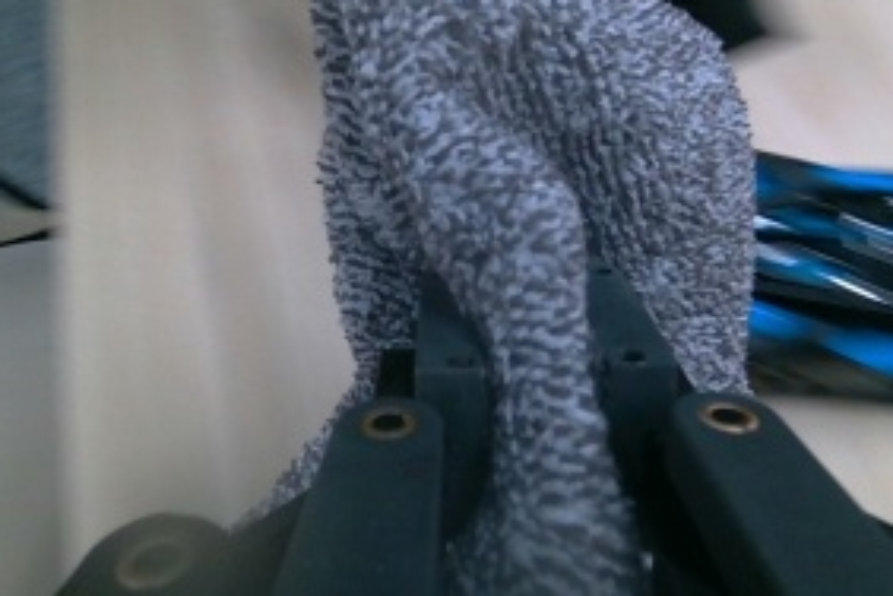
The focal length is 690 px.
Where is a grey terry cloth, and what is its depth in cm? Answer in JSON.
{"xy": [530, 131], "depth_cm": 9.7}
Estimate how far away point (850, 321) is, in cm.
17.1
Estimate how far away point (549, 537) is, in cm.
7.4
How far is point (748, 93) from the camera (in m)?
0.24
